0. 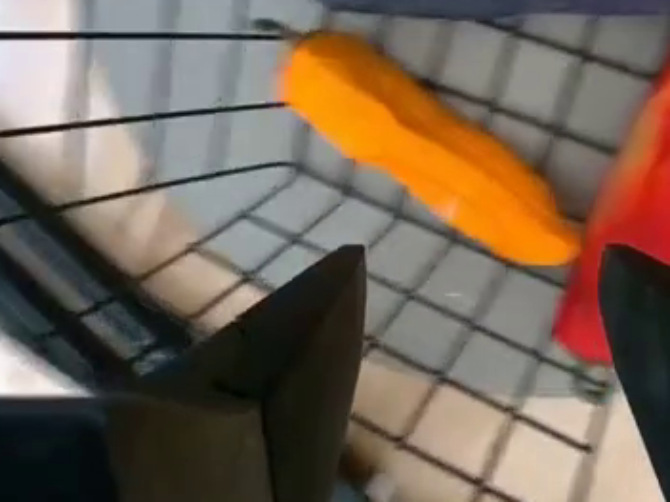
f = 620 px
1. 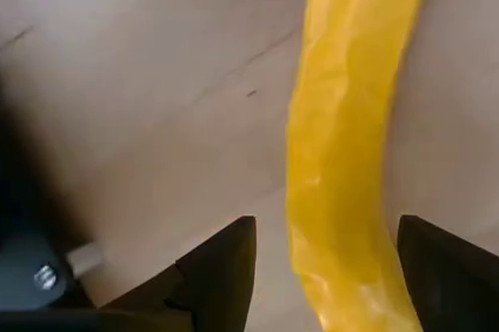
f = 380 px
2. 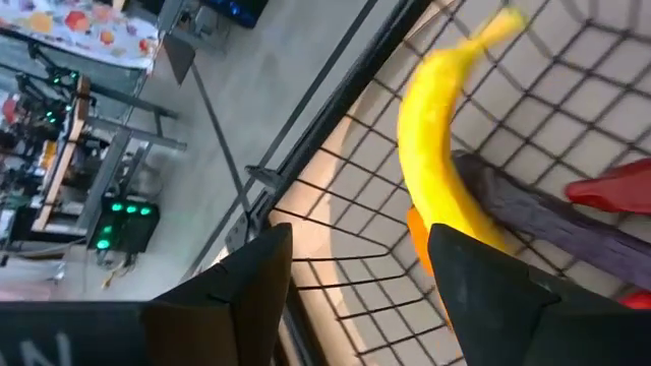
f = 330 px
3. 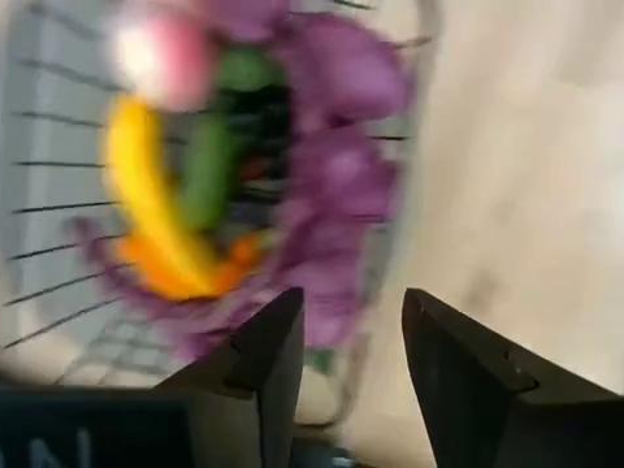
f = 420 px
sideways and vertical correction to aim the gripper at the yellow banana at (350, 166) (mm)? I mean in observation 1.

Right: 11 mm, then up: 11 mm.

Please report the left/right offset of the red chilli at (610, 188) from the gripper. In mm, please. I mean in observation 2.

Right: 148 mm.

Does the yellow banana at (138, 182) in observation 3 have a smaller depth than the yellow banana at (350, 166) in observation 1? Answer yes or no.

No.

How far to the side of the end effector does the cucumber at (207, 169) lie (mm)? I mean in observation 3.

Left: 90 mm.

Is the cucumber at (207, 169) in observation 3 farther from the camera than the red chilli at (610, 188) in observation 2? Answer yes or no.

Yes.

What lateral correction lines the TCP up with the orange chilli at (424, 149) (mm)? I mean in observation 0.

Left: 9 mm.

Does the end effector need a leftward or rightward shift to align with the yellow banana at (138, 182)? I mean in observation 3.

Left.

